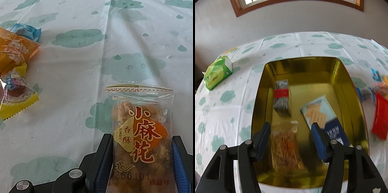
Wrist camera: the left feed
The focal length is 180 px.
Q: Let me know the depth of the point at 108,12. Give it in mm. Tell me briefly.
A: Approximately 264 mm.
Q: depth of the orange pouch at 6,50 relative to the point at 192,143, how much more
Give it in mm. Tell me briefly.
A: Roughly 53 mm.
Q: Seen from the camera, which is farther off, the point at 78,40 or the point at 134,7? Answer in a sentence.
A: That would be the point at 134,7.
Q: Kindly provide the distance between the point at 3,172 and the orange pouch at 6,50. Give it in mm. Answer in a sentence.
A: They're about 116 mm apart.
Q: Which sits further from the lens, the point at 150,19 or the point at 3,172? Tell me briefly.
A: Farther: the point at 150,19
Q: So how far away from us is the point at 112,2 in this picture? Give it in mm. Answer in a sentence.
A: It's 287 mm away.
